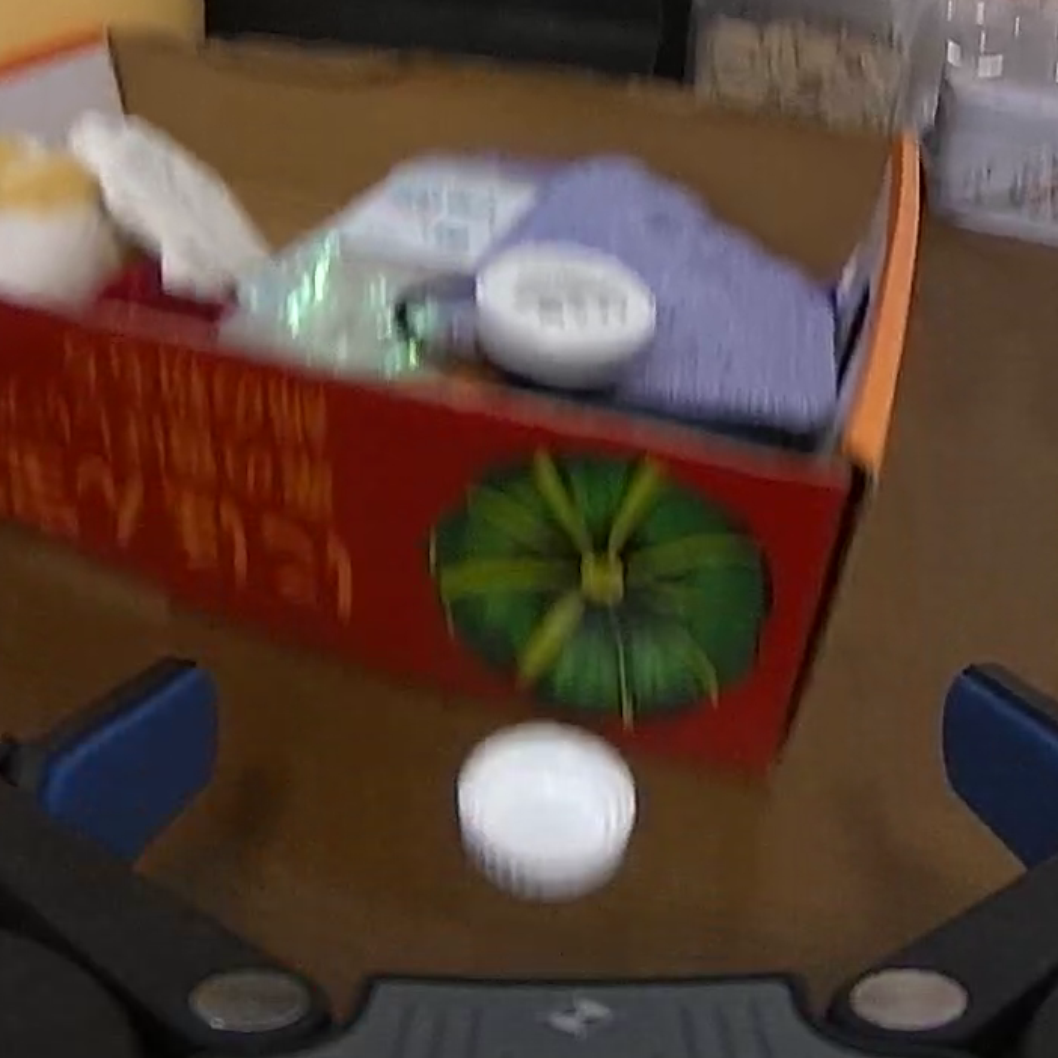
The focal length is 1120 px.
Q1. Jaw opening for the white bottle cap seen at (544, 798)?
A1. 3.0 centimeters

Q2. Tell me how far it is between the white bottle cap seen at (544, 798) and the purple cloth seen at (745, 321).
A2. 14.0 centimeters

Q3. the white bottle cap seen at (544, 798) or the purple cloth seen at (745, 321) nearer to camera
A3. the white bottle cap

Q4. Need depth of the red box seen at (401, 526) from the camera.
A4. 19.4 centimeters

